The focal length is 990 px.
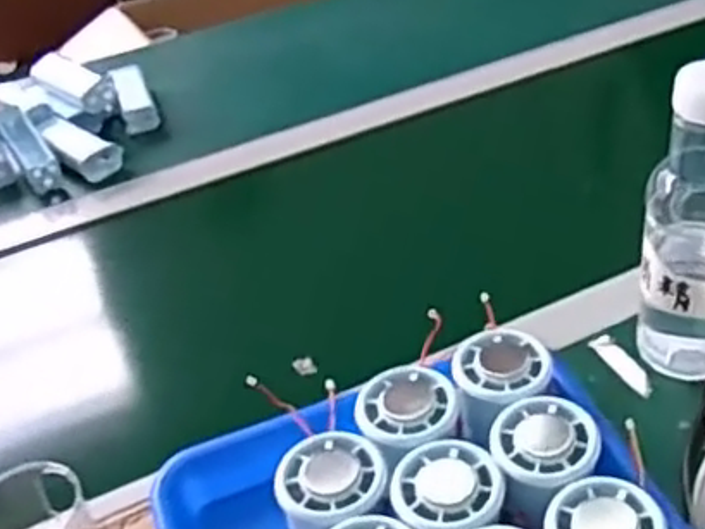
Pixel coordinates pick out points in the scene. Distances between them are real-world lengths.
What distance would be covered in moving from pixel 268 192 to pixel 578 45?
0.613m

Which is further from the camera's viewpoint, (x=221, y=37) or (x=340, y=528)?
(x=221, y=37)

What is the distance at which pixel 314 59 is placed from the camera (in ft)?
3.679

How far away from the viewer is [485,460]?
1.729 feet

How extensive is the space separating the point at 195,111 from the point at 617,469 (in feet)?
2.047

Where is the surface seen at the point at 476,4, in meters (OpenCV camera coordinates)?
(0.150, -0.314, 1.162)

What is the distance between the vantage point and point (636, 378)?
63.0 centimetres

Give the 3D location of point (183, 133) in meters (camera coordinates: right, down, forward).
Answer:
(-0.164, -0.131, 0.985)

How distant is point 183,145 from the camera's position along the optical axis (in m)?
0.973

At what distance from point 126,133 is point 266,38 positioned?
0.889ft

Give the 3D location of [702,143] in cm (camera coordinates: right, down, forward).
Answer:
(19.7, -6.8, 53.9)

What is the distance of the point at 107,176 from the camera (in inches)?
36.22

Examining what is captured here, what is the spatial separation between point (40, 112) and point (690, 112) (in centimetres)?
64.5

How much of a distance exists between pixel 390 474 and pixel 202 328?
1134 mm

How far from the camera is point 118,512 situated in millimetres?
600

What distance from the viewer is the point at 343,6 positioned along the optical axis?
121.8 cm

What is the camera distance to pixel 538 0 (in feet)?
3.804

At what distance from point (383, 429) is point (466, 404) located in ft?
0.182

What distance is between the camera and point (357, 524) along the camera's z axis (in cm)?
50.5

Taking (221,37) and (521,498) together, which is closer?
(521,498)
